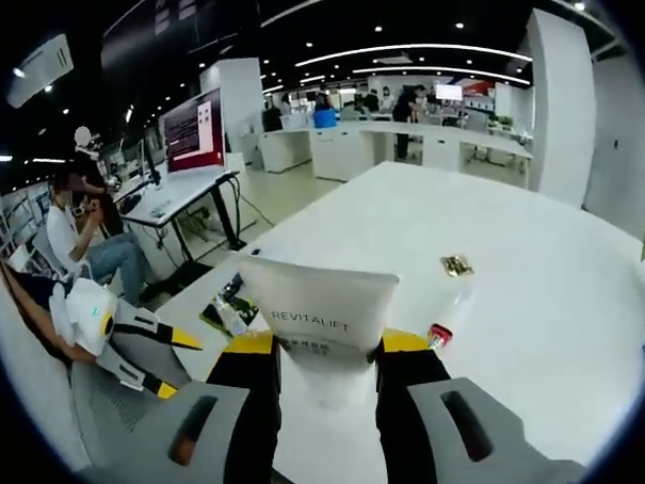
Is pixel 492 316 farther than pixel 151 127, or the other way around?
pixel 151 127

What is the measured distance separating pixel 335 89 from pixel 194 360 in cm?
634.0

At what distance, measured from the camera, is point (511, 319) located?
27.5 centimetres

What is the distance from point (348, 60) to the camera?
14.598 ft

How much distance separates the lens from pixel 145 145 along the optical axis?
0.94 metres

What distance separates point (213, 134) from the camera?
50.9 centimetres

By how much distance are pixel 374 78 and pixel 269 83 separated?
2784 mm

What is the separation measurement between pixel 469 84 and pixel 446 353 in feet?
20.59

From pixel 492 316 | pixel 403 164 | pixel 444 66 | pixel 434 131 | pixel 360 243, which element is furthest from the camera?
pixel 444 66

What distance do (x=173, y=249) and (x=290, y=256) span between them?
1557 mm

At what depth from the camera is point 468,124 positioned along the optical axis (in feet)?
10.93

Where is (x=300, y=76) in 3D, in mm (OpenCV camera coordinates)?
(-624, -4411, 4814)

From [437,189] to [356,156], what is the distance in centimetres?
213.3

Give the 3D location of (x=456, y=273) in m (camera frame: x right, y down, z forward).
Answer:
(0.271, 0.066, 0.396)

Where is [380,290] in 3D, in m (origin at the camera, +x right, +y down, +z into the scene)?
(0.018, 0.015, 0.067)

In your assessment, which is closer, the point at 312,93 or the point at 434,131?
the point at 434,131

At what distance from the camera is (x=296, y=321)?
3.29 inches

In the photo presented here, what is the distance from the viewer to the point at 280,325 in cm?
8.8

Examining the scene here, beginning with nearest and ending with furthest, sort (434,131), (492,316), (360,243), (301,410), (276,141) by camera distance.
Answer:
(301,410)
(492,316)
(360,243)
(434,131)
(276,141)

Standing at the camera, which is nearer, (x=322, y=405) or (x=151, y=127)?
(x=322, y=405)

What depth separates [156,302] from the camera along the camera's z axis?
4.598 feet

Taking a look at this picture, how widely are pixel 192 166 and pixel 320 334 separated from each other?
0.70 meters

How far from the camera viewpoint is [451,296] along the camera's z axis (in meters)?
0.35
